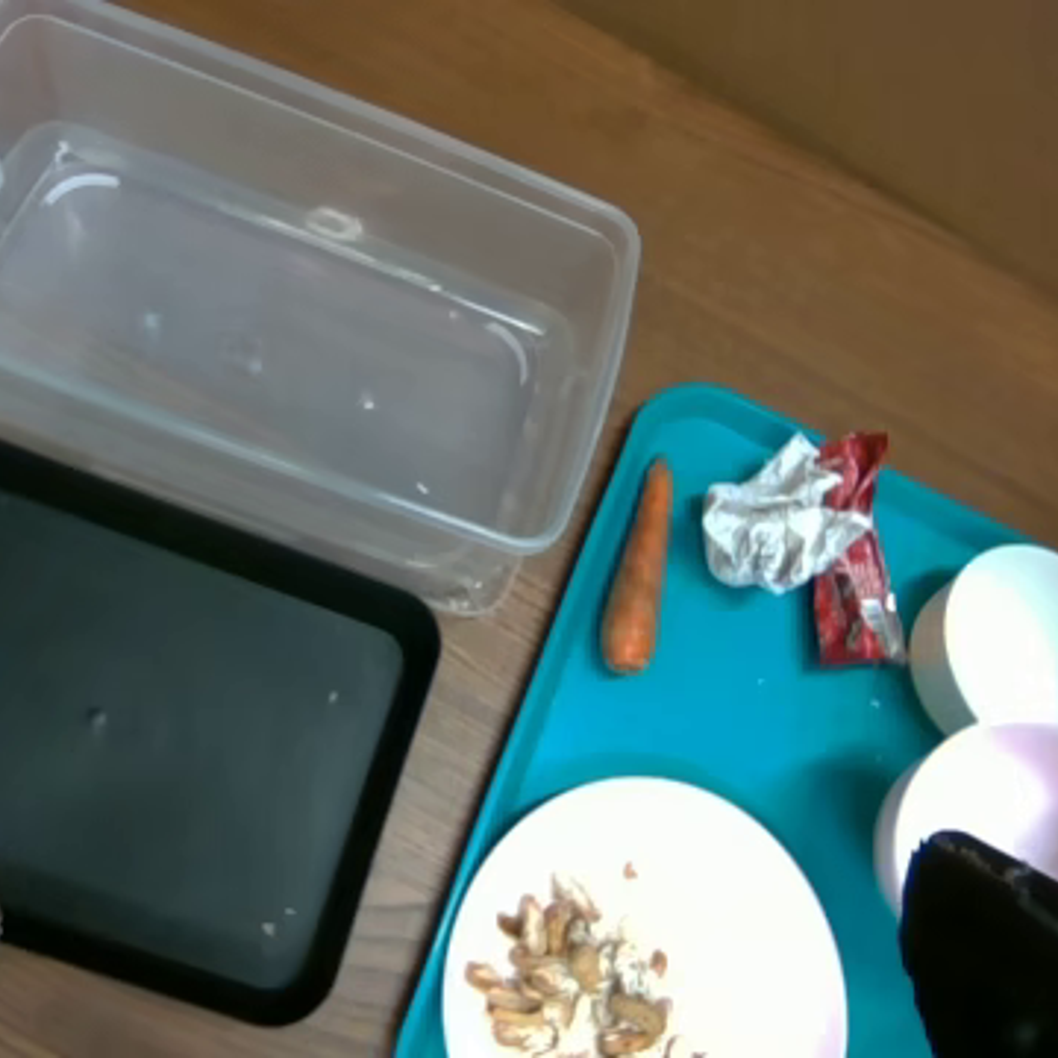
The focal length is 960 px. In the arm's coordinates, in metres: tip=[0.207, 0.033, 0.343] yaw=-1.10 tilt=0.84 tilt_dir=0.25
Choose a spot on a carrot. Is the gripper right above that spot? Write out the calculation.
Carrot: at (630, 630)
Where the gripper would land: (259, 881)
Gap right in the picture ≈ 0.168 m
Gap up in the picture ≈ 0.119 m
Picture right, in the arm's axes = (cos(yaw), sin(yaw)) = (cos(-1.10), sin(-1.10)) = (0.454, -0.891)
Picture up, in the arm's axes = (-sin(yaw), cos(yaw)) = (0.891, 0.454)
Move = gap right · picture right + gap up · picture up = 0.168 · (0.454, -0.891) + 0.119 · (0.891, 0.454) = (0.182, -0.096) m
New position = tip + move = (0.207, 0.033) + (0.182, -0.096) = (0.389, -0.063) m
Length of the move = √(0.182² + (-0.096)²) = 0.206 m
Lined up (within 0.02 m)? 0.206 ≥ 0.02, so no
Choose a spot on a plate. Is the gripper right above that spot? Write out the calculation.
Plate: at (689, 877)
Where the gripper would land: (259, 881)
Gap right in the picture ≈ 0.201 m
Gap up in the picture ≈ 0.005 m
Picture right, in the arm's axes = (cos(yaw), sin(yaw)) = (cos(-1.10), sin(-1.10)) = (0.454, -0.891)
Picture up, in the arm's axes = (-sin(yaw), cos(yaw)) = (0.891, 0.454)
Move = gap right · picture right + gap up · picture up = 0.201 · (0.454, -0.891) + 0.005 · (0.891, 0.454) = (0.096, -0.177) m
New position = tip + move = (0.207, 0.033) + (0.096, -0.177) = (0.303, -0.144) m
Length of the move = √(0.096² + (-0.177)²) = 0.201 m
Lined up (within 0.02 m)? 0.201 ≥ 0.02, so no
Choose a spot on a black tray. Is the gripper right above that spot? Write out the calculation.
Black tray: at (27, 656)
Where the gripper would land: (259, 881)
Gap right in the picture ≈ -0.108 m
Gap up in the picture ≈ 0.093 m
Picture right, in the arm's axes = (cos(yaw), sin(yaw)) = (cos(-1.10), sin(-1.10)) = (0.454, -0.891)
Picture up, in the arm's axes = (-sin(yaw), cos(yaw)) = (0.891, 0.454)
Move = gap right · picture right + gap up · picture up = -0.108 · (0.454, -0.891) + 0.093 · (0.891, 0.454) = (0.034, 0.138) m
New position = tip + move = (0.207, 0.033) + (0.034, 0.138) = (0.241, 0.171) m
Length of the move = √(0.034² + 0.138²) = 0.142 m
Lined up (within 0.02 m)? 0.142 ≥ 0.02, so no
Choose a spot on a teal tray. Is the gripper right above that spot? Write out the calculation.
Teal tray: at (792, 736)
Where the gripper would land: (259, 881)
Gap right in the picture ≈ 0.267 m
Gap up in the picture ≈ 0.075 m
Picture right, in the arm's axes = (cos(yaw), sin(yaw)) = (cos(-1.10), sin(-1.10)) = (0.454, -0.891)
Picture up, in the arm's axes = (-sin(yaw), cos(yaw)) = (0.891, 0.454)
Move = gap right · picture right + gap up · picture up = 0.267 · (0.454, -0.891) + 0.075 · (0.891, 0.454) = (0.188, -0.204) m
New position = tip + move = (0.207, 0.033) + (0.188, -0.204) = (0.395, -0.171) m
Length of the move = √(0.188² + (-0.204)²) = 0.277 m
Lined up (within 0.02 m)? 0.277 ≥ 0.02, so no
